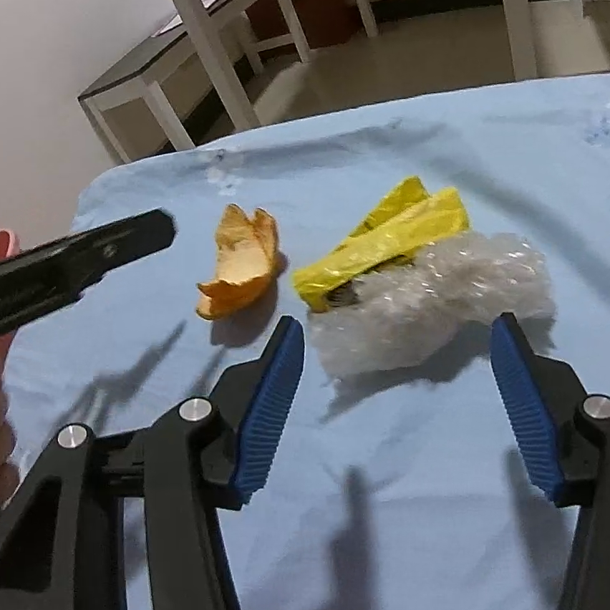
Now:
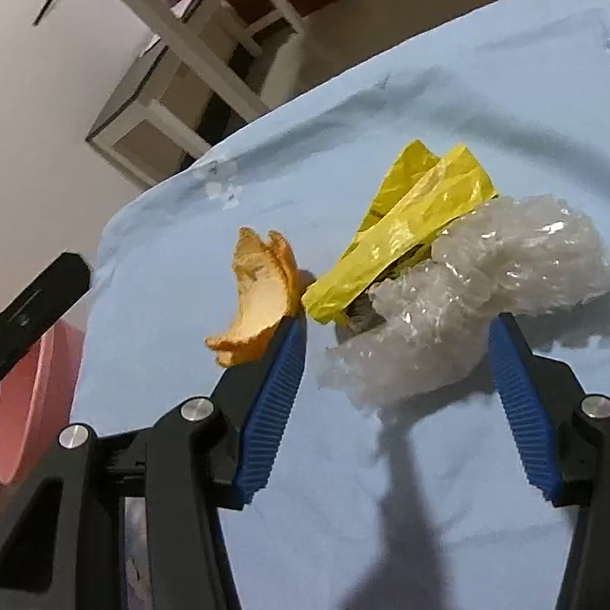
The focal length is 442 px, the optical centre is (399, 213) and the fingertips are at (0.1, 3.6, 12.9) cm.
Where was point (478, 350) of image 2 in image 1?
[437, 341]
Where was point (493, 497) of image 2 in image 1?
[426, 468]
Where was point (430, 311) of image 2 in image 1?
[409, 296]
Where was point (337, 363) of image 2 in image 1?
[316, 328]
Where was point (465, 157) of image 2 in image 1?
[453, 197]
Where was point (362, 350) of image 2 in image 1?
[341, 321]
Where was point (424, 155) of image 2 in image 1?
[418, 189]
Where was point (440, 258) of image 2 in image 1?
[422, 261]
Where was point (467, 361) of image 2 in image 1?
[425, 349]
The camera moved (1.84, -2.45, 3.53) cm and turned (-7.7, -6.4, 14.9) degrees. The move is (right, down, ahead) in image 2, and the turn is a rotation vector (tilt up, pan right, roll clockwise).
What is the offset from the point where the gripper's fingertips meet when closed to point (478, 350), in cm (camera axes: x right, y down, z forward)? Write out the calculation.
In image 1: (437, 341)
Lens distortion: small
Corrected for the turn = (437, 341) rotated by (7.7, 6.4, -14.9) degrees = (509, 261)
Shift in y = 261 − 350 = -89 px
Pixels from centre = 261 − 213 = 48 px
Depth = (focal length × move down − pixels from centre × move ahead) ÷ shift = (442 × (-2.45) − 48 × 3.53) ÷ (-89) = (-1082.9 − 169.44) ÷ (-89) = -1252.34 ÷ (-89) = 14.1 cm
Right of the camera ≈ 2.6 cm
Down from the camera ≈ 4.5 cm
Offset = (right, down, depth) − fingertips = (2.6, 4.5, 14.1) − (0.1, 3.6, 12.9) = (2.5, 0.9, 1.2) cm
Between the fingers? maybe
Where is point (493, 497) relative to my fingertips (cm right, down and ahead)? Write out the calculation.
In image 1: (426, 468)
Lens distortion: too large to triangulate
Depth ≈ 12.2 cm
Right of the camera ≈ 3.1 cm
Down from the camera ≈ 9.4 cm
Offset = (right, down, depth) − fingertips = (3.1, 9.4, 12.2) − (0.1, 3.6, 12.9) = (3.0, 5.8, -0.7) cm
Between the fingers? no
